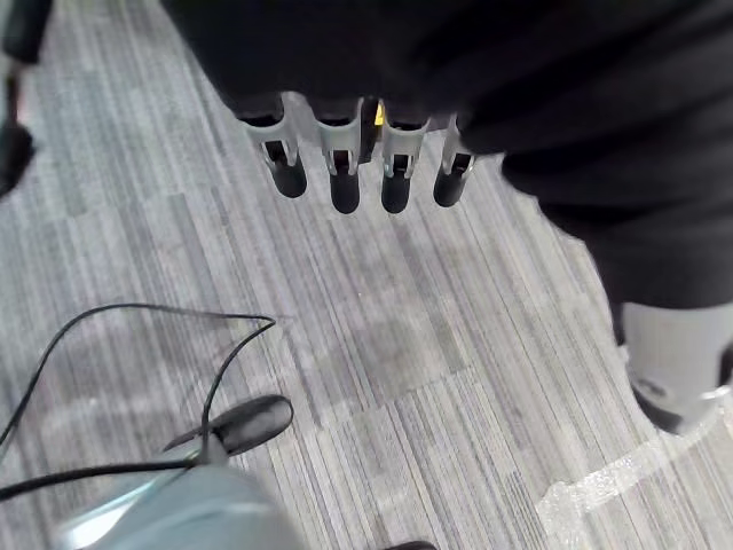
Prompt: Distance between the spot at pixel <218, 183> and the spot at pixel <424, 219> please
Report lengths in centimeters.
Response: 38.7 centimeters

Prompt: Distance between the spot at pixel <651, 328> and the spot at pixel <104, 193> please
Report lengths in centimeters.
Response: 76.0 centimeters

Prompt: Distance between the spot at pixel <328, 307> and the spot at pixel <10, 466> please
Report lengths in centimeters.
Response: 50.3 centimeters

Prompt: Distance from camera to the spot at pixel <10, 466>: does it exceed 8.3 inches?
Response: yes

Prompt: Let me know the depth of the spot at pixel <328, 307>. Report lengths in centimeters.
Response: 62.7 centimeters

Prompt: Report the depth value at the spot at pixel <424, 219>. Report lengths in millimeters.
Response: 714 millimeters

